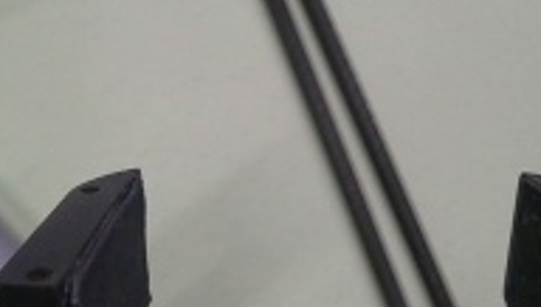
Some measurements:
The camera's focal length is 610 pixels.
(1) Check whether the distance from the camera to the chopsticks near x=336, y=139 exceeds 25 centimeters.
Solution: no
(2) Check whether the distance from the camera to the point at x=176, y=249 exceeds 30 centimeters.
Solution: no
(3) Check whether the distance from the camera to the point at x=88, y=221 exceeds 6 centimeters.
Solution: yes
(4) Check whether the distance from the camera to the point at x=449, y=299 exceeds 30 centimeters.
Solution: no
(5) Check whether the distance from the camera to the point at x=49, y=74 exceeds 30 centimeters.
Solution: no
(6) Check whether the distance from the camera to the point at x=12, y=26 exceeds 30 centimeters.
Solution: no
